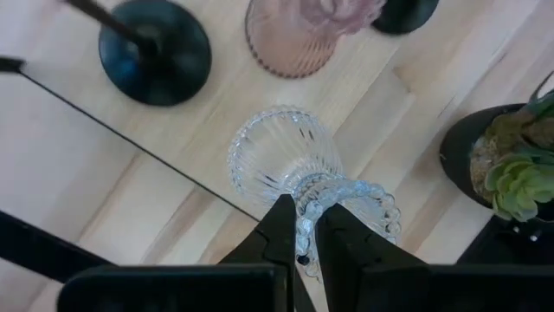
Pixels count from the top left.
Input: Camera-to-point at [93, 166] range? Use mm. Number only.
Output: 253
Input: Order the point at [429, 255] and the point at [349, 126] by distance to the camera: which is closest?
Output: point at [349, 126]
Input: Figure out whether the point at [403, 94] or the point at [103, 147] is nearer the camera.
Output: point at [103, 147]
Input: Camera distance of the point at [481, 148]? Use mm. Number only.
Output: 257
